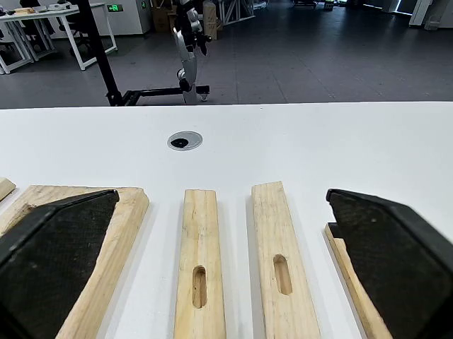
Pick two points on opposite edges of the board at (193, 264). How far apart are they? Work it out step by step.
Real size ≈ 3.5 cm
Endpoints: (179, 264), (220, 264)
Apparent size = 220 - 179 = 41 px
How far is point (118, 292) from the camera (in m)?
0.19
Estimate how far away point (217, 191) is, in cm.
27.6
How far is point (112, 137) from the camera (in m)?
0.38
